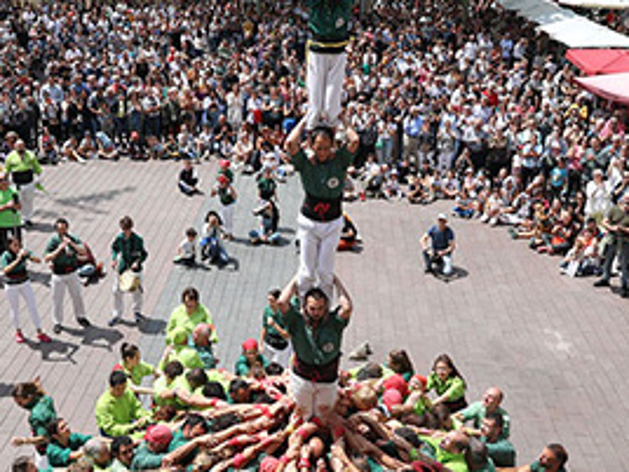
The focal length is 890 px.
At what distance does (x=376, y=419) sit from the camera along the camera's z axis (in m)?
9.24

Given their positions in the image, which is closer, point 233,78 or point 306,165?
point 306,165

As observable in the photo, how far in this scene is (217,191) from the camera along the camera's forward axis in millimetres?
17244

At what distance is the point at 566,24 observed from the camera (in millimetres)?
26812

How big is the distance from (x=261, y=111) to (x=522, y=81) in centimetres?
791

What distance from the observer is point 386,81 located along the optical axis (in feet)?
80.3

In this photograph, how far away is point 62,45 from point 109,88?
718 cm

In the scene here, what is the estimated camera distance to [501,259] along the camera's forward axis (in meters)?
17.5

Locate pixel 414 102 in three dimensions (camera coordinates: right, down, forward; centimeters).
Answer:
(246, -336, 2242)

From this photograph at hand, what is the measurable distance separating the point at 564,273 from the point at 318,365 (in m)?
9.54

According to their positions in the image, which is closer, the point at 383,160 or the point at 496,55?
the point at 383,160

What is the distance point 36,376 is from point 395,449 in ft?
18.8

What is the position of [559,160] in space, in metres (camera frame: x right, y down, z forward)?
(5.16, -1.61, 19.23)

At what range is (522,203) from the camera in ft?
63.7

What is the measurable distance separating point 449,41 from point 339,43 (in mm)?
23991

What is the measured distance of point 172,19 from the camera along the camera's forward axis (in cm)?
3274

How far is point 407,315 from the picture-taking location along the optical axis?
48.8 ft

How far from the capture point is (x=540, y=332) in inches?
567

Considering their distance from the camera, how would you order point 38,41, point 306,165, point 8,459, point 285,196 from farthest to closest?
point 38,41 > point 285,196 > point 8,459 > point 306,165

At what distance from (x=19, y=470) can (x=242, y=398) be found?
291 cm

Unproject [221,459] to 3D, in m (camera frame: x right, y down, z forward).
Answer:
(-0.94, 2.22, 8.96)

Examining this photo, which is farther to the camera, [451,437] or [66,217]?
[66,217]

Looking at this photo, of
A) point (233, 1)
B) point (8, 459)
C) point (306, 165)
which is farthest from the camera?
point (233, 1)
